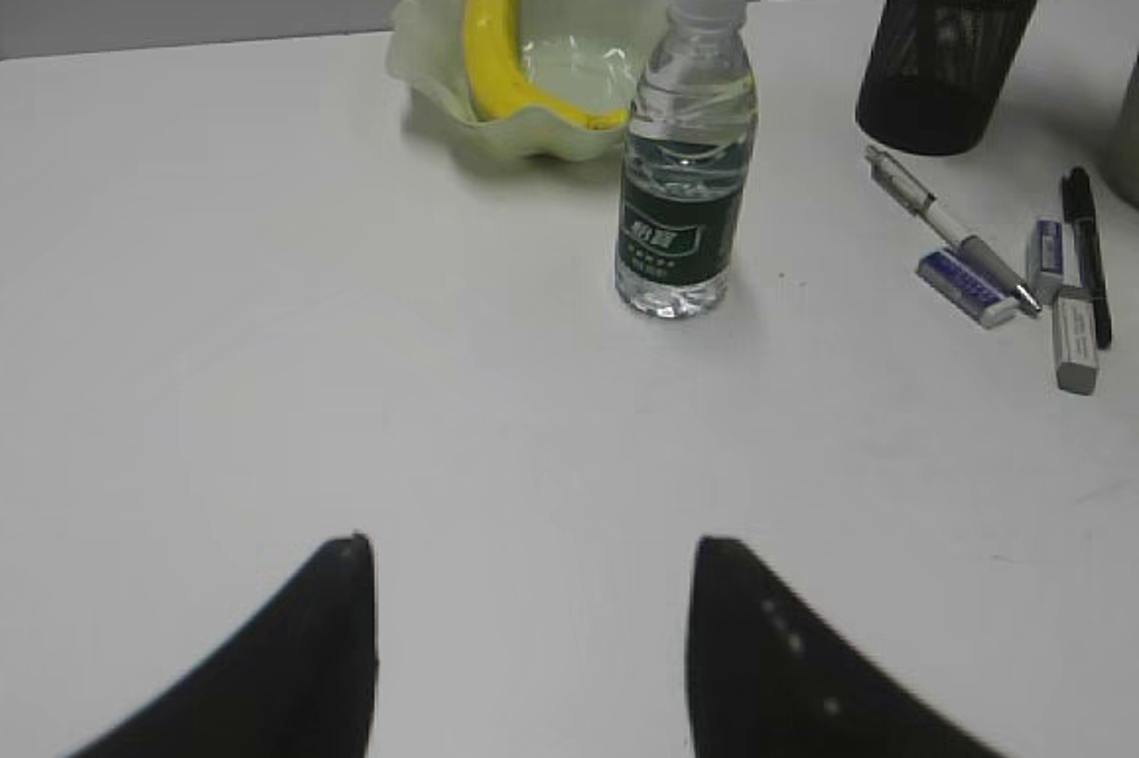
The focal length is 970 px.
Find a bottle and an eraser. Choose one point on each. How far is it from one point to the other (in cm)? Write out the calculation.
Bottle: pixel (694, 111), depth ≈ 40.9 cm
Eraser: pixel (944, 272), depth ≈ 50.5 cm
Difference in the image plane ≈ 16.0 cm
Depth difference = 50.5 - 40.9 = 9.6 cm
Total distance = √(difference in the image plane² + depth difference²) = √(16.0² + 9.6²) = 18.7 cm
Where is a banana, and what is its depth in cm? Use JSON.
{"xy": [501, 87], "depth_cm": 57.8}
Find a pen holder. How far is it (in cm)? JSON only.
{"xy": [956, 12], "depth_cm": 52.7}
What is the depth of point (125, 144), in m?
0.61
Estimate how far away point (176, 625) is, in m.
0.38
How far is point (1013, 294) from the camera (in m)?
0.50
